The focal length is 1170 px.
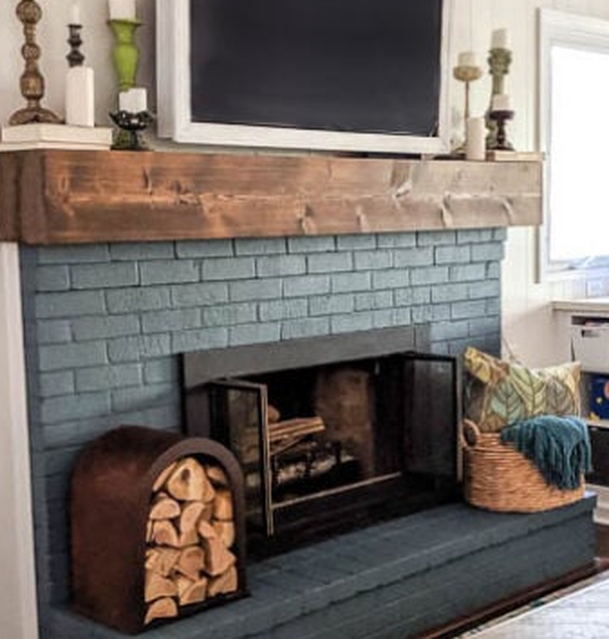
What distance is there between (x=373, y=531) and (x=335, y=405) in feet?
1.67

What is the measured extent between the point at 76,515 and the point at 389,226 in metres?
1.35

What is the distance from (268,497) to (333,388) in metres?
0.74

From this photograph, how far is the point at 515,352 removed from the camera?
4.54m

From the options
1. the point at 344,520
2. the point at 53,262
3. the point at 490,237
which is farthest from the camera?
the point at 490,237

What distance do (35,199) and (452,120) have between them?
1.85m

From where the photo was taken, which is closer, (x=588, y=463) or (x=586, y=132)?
(x=588, y=463)

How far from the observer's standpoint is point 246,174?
3215mm

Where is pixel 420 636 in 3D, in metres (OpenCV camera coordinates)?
(0.34, 0.93, 3.36)

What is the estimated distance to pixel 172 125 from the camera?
312 centimetres

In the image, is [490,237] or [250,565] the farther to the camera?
[490,237]

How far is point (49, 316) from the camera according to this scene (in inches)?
116

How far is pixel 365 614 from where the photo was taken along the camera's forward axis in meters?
3.20

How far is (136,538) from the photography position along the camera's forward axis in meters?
2.76

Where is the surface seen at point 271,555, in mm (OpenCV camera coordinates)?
(-94, 679, 3335)

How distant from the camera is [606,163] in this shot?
500 cm

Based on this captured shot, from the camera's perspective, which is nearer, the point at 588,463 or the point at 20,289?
the point at 20,289

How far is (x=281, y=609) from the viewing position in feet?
9.68

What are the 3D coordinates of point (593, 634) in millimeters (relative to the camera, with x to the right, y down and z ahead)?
(590, 643, 2333)

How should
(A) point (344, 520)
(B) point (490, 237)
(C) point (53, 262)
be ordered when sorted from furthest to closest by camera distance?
(B) point (490, 237), (A) point (344, 520), (C) point (53, 262)

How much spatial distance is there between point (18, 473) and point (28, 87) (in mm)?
966

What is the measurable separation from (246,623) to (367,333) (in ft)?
3.91

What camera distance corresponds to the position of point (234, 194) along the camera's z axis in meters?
3.19
